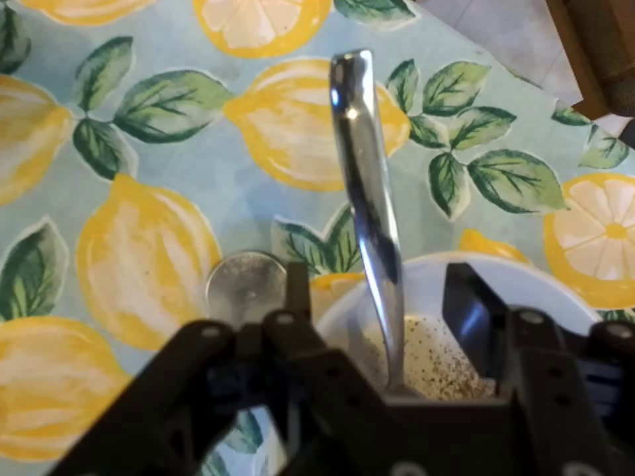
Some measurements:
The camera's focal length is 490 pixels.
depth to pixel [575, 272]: 0.262 m
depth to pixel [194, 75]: 0.242 m
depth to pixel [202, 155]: 0.240 m
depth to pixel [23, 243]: 0.225 m
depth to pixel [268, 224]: 0.242 m
